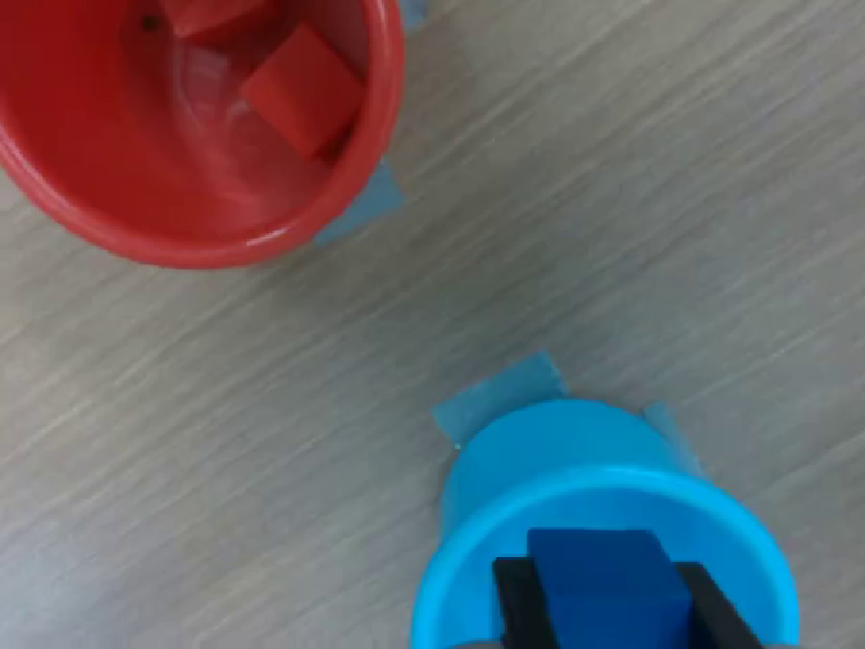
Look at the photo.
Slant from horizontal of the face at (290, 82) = 4°
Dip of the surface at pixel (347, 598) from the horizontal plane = 0°
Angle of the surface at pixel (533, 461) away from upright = 9°
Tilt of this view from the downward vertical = 15°
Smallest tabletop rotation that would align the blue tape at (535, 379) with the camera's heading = 62°
